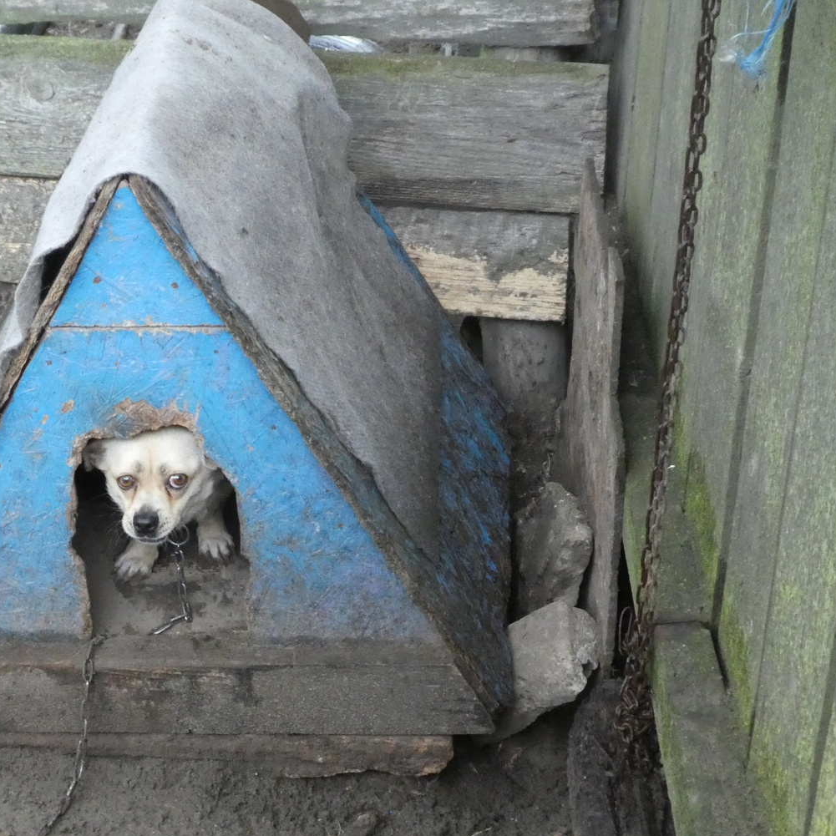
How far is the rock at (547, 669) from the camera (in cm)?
300.4
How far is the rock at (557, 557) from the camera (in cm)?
330.9
